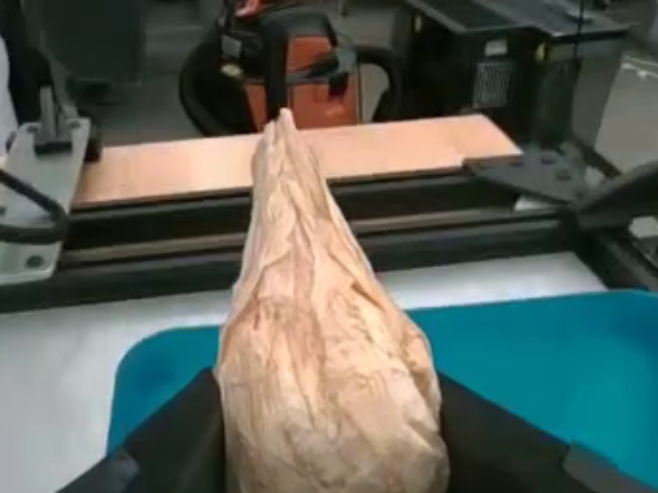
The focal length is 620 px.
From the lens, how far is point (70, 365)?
0.876 feet

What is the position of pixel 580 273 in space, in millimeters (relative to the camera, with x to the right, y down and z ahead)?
(131, 15, 340)

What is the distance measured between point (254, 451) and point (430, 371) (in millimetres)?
29

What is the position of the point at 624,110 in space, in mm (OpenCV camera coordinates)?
(1210, -557, 2729)

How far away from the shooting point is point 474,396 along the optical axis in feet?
0.313

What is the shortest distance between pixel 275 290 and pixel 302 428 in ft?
0.078

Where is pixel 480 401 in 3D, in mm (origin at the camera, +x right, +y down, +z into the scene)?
(22, 23, 93)

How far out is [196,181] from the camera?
1.336 ft

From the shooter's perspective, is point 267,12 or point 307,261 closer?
point 307,261

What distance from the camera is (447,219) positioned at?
34.9 cm

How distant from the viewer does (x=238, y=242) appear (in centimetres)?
32.1

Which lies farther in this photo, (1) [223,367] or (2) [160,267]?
(2) [160,267]

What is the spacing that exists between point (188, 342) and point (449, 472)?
122mm

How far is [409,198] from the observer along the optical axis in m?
0.372

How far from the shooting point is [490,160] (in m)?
0.400

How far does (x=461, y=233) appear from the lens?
1.117 feet

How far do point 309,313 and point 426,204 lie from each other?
0.949 ft

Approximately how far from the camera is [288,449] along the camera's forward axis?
0.082 metres

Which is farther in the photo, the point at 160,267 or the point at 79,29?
the point at 160,267

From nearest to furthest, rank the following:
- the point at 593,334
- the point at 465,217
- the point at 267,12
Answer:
the point at 593,334, the point at 465,217, the point at 267,12

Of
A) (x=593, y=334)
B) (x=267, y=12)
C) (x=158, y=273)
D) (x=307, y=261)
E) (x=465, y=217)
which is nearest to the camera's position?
(x=307, y=261)

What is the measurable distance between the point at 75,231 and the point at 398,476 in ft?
0.950

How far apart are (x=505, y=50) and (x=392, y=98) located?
39.0 cm
